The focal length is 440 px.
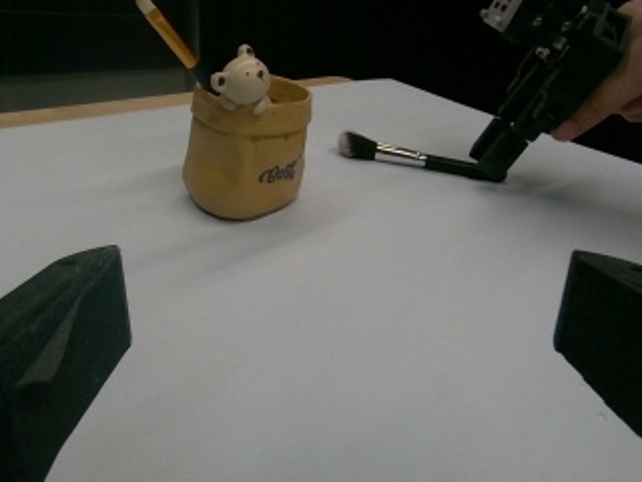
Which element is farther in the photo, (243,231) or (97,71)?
(97,71)

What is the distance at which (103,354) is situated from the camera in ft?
0.245

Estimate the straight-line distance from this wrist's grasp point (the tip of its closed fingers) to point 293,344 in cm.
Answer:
10.3

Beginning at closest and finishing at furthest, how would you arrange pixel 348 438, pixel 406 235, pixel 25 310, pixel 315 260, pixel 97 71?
pixel 25 310 → pixel 348 438 → pixel 315 260 → pixel 406 235 → pixel 97 71

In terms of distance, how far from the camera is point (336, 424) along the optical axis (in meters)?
0.175

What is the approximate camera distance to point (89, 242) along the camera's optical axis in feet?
0.813

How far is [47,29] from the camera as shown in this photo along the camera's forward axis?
141.2 centimetres

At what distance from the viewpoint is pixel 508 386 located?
20.6cm

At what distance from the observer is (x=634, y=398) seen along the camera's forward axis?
7.7 centimetres

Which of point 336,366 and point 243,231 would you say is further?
point 243,231

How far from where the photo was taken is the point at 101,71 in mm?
1579

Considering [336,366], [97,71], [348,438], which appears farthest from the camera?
[97,71]

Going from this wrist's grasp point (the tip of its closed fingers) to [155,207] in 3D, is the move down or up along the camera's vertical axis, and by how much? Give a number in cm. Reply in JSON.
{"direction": "up", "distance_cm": 3.0}

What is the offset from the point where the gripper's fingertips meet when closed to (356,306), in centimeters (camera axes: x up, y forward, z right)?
(-2.7, 12.3, 1.5)

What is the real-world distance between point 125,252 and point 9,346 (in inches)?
8.11

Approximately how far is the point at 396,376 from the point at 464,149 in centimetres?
32.7

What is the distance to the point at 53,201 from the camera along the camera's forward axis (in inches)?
10.89

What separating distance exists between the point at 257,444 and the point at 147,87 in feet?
6.006

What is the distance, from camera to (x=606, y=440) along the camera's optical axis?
0.622 feet

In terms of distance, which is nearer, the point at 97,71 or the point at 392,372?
the point at 392,372

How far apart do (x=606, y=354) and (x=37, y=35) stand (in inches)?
70.87

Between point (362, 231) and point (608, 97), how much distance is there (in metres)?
0.208

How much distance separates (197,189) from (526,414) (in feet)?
0.723

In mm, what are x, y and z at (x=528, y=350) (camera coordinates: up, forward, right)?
(-56, 228, 106)

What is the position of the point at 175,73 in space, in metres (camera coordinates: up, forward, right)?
(0.692, 1.766, -0.602)

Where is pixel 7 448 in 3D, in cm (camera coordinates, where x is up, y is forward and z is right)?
(-2.6, 5.3, -4.0)

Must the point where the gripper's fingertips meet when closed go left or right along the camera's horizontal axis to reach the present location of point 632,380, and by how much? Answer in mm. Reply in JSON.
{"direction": "right", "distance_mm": 50}
